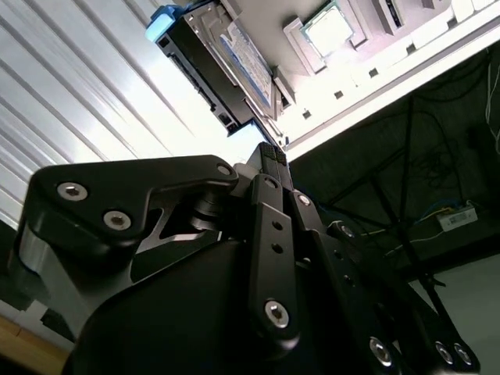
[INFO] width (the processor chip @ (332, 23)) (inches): 1.3
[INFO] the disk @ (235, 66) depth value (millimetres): 198
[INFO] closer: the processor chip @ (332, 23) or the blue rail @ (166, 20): blue rail
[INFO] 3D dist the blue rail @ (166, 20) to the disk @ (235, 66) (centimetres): 5.5
